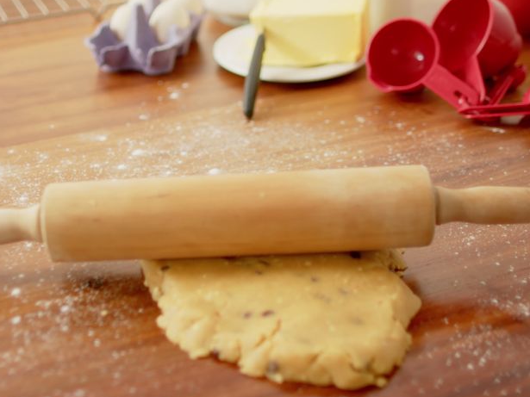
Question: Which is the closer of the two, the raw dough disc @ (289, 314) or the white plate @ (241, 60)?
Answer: the raw dough disc

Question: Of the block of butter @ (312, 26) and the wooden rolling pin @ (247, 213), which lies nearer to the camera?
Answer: the wooden rolling pin

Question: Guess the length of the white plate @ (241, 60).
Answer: 0.129 m

